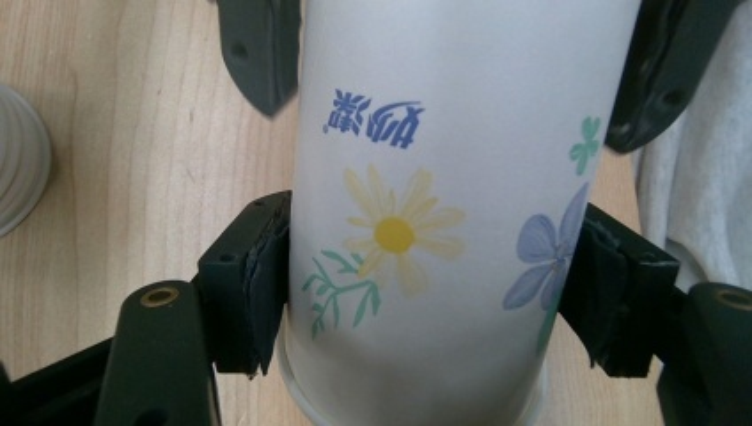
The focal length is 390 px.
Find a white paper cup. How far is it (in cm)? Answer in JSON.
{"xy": [23, 141], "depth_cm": 14.0}
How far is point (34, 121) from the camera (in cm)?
14.8
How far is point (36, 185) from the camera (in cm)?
14.7
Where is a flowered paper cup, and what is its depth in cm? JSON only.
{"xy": [458, 94], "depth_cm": 4.6}
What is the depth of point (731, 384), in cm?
4.6
